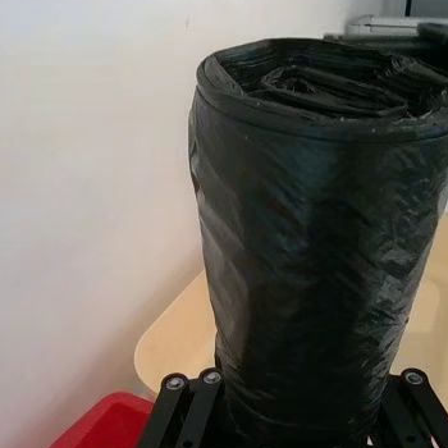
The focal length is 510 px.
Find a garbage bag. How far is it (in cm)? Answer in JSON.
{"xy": [325, 145], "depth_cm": 7.3}
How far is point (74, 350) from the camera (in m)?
0.38
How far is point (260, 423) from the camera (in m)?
0.12
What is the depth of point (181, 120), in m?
0.45
